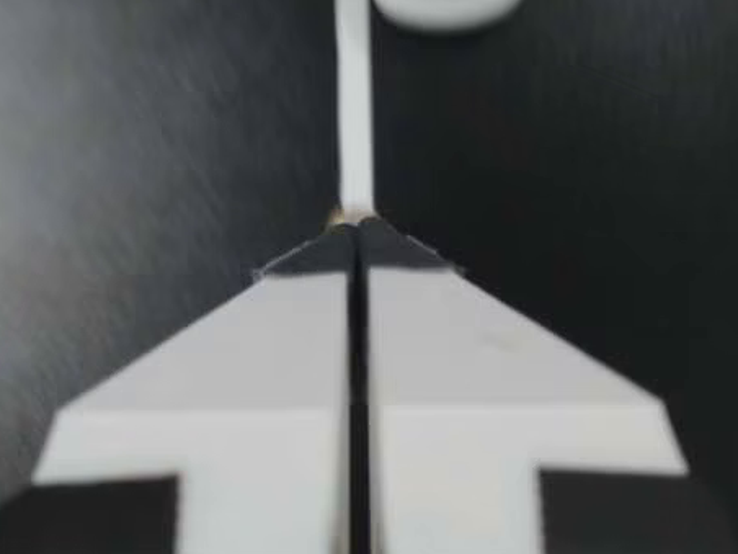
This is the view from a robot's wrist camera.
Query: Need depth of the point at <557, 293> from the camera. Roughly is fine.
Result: About 12 inches
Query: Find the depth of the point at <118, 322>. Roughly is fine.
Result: About 12 inches
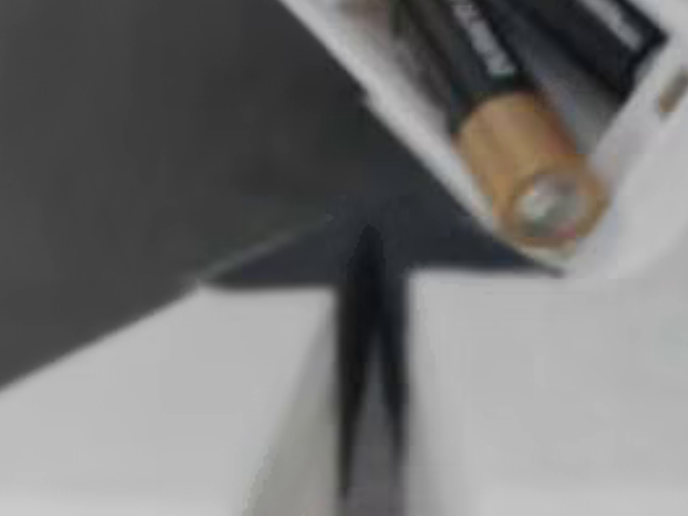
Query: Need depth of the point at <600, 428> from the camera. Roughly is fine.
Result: About 3 inches
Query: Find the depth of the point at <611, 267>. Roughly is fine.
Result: About 8 inches
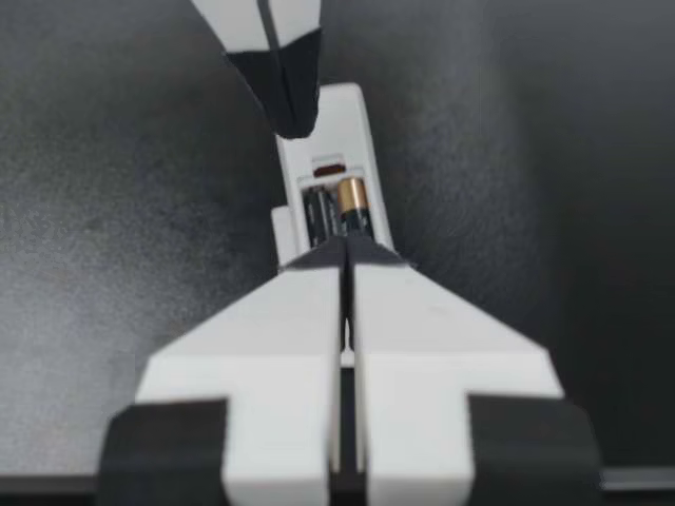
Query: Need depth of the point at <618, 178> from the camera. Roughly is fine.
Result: About 13 inches
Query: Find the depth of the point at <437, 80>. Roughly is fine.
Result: About 14 inches
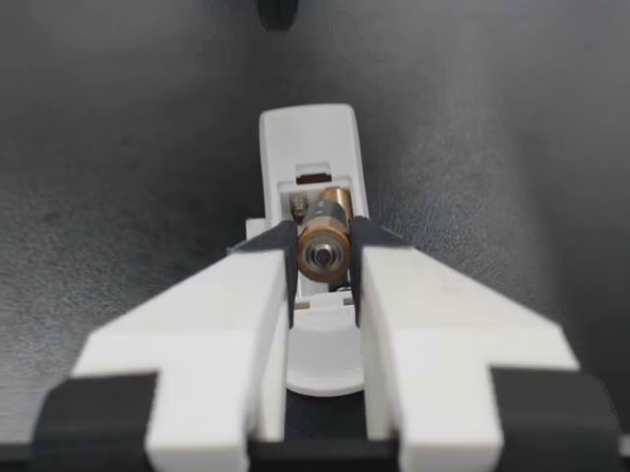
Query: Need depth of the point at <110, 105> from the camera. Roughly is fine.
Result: About 13 inches
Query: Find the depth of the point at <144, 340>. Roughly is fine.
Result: About 3 inches
